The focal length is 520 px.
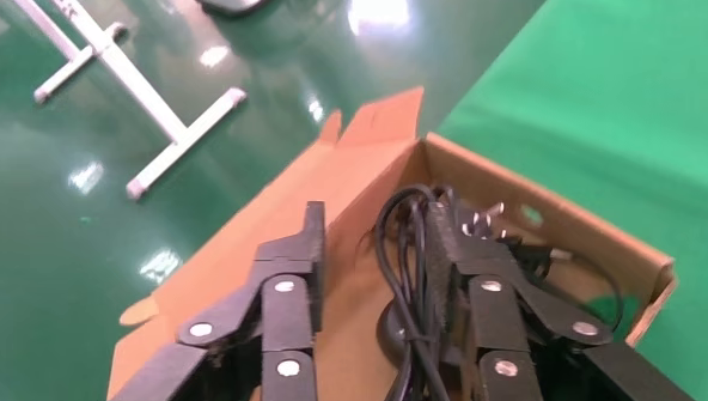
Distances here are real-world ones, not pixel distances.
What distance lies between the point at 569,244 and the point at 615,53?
0.195 metres

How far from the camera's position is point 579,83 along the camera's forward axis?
421 millimetres

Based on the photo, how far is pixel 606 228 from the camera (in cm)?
29.7

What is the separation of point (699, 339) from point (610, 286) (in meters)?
0.053

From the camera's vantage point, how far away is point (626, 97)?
40.1 cm

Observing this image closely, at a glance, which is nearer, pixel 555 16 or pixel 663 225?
pixel 663 225

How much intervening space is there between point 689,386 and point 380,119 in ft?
0.976

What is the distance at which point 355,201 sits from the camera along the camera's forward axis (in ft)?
1.209

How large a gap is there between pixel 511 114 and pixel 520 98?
18 millimetres

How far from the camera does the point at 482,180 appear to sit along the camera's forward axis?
1.178 feet

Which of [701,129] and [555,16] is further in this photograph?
[555,16]

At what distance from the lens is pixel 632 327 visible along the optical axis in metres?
0.302

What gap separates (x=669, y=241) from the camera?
33.2 cm

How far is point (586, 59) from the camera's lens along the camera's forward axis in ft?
1.420

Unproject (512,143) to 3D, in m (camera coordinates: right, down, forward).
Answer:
(0.123, -0.045, 0.409)

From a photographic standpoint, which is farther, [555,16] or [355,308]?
[555,16]

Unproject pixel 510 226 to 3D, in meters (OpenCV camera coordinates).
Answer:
(0.107, 0.018, 0.359)

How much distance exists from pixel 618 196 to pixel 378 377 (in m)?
0.204

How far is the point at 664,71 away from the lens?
15.89 inches

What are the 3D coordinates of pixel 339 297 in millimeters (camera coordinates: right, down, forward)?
(-11, 71, 380)

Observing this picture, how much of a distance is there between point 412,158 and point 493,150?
7.1 centimetres
